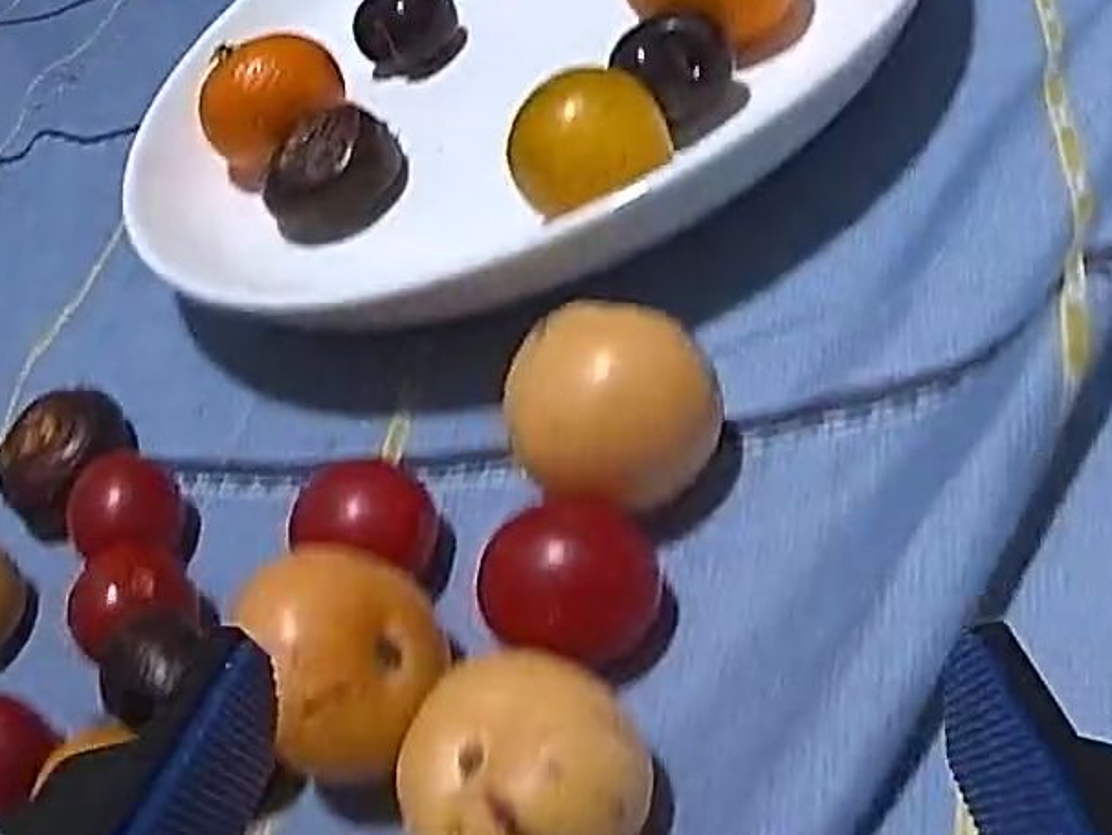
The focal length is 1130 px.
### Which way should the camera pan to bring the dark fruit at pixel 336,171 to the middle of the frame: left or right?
left

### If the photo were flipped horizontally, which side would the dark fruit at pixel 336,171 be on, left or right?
right

